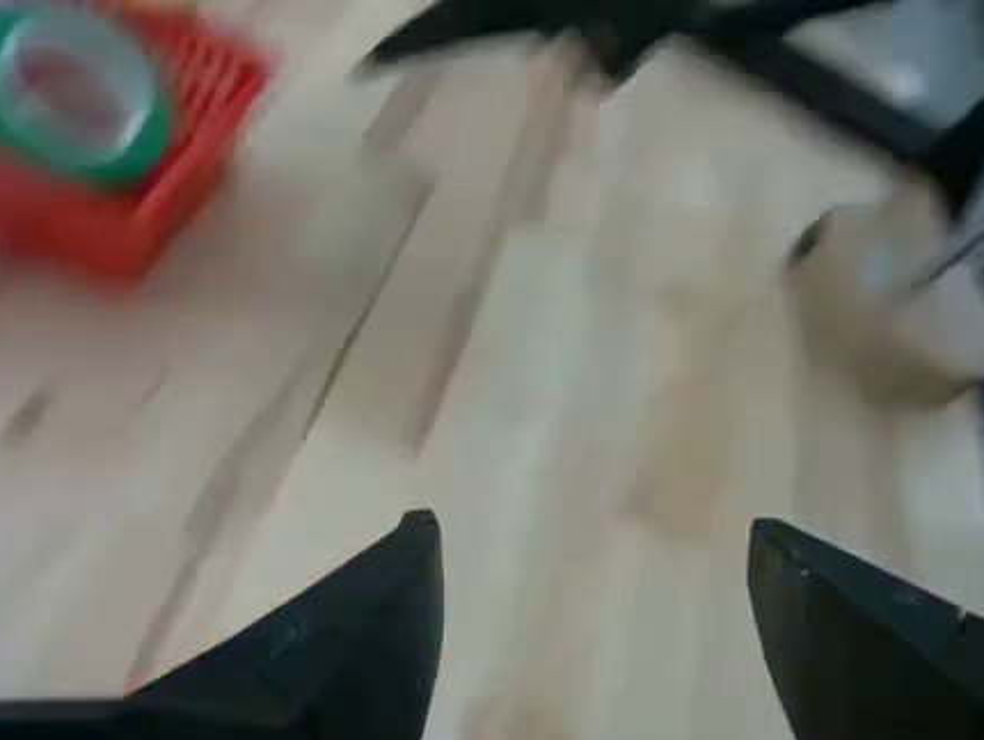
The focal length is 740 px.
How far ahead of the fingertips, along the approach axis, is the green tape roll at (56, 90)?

0.168 metres.

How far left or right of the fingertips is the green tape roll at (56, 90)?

0.168 metres to the left.

